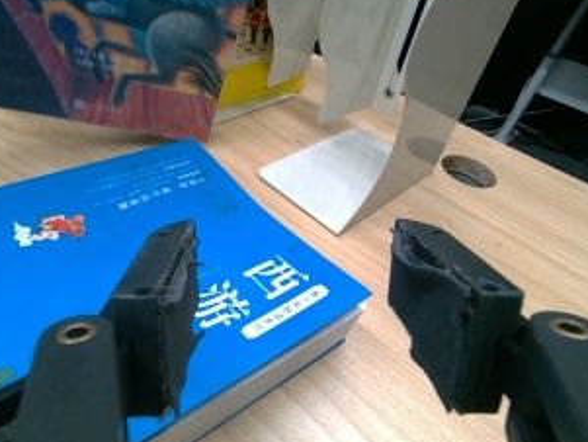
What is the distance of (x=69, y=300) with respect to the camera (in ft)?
0.587

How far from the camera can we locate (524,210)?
36.4 cm

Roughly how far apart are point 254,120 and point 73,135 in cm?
15.5

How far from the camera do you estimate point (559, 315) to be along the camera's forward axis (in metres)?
0.071

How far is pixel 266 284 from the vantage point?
0.661 ft

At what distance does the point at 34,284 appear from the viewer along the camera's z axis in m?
0.181

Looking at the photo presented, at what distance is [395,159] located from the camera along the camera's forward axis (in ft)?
0.934

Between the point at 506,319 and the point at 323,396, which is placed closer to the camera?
the point at 506,319

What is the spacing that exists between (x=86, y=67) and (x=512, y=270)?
0.318m

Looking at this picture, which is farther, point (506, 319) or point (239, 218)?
point (239, 218)

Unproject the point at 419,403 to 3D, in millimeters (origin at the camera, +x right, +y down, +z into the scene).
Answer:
(61, 91, 216)

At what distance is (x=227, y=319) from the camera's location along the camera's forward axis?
0.183 m

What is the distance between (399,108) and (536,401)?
1.406ft

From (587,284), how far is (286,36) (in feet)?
0.976

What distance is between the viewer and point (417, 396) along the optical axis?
219 mm

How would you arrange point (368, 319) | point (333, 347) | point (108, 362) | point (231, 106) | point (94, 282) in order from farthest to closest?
point (231, 106)
point (368, 319)
point (333, 347)
point (94, 282)
point (108, 362)

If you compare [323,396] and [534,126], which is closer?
[323,396]

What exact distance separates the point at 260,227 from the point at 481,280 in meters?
0.168

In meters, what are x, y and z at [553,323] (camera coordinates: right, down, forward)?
(0.040, 0.016, 0.069)

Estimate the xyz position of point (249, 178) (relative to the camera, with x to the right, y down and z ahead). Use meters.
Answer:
(-0.035, -0.032, 0.322)

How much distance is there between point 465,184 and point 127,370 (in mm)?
357

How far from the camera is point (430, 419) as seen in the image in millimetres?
211

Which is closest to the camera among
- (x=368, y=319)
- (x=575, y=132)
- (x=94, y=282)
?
(x=94, y=282)
